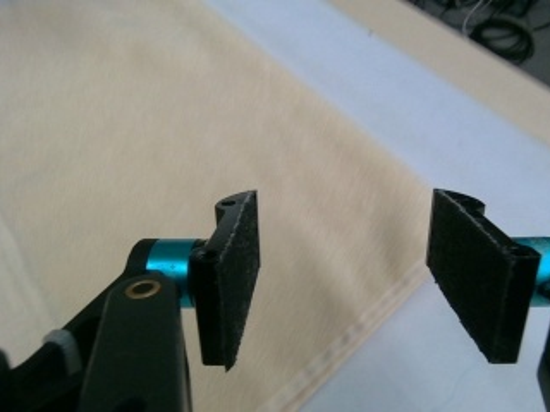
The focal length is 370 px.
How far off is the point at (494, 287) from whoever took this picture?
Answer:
7.2cm
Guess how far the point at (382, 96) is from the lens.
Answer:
25.5cm
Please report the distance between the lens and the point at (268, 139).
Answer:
24.0cm
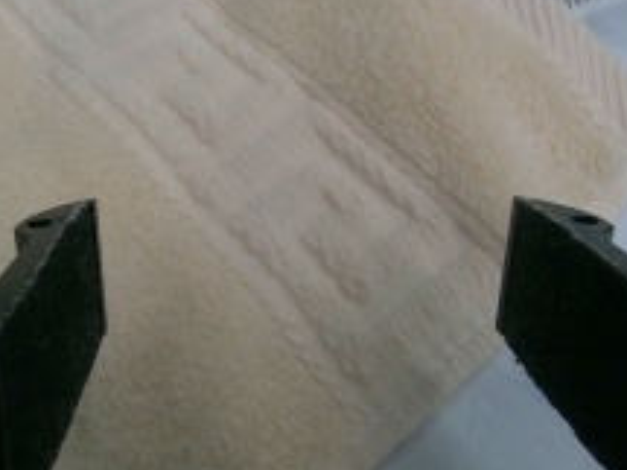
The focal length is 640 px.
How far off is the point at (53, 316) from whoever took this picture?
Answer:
8.0cm
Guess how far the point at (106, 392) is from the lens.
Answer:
11.3cm
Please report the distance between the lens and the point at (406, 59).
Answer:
14.8cm
